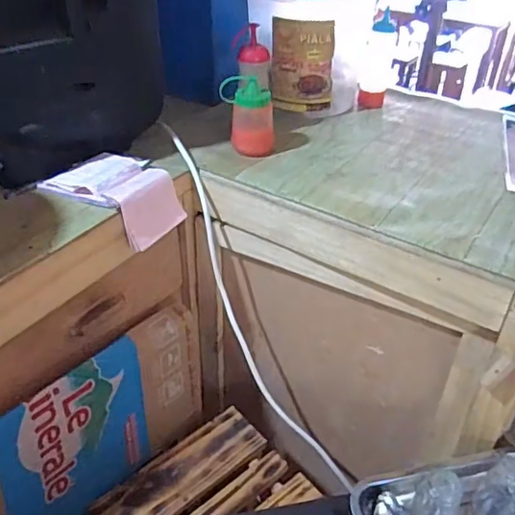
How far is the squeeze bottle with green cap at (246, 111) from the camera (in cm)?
92.6
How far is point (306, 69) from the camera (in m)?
1.00
